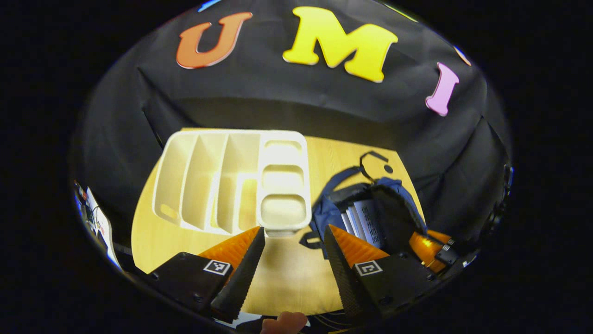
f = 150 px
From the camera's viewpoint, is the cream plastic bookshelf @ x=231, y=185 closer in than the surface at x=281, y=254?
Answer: no
